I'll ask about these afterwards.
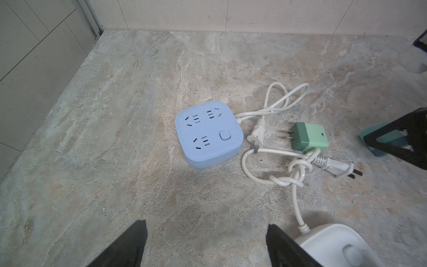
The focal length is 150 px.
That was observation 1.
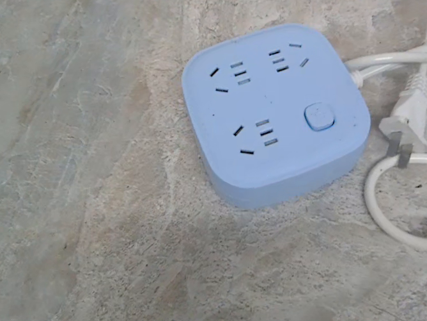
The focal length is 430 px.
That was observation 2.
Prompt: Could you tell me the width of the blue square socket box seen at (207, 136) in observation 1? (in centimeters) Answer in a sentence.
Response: Width-wise, the blue square socket box seen at (207, 136) in observation 1 comes in at 9.7 cm.

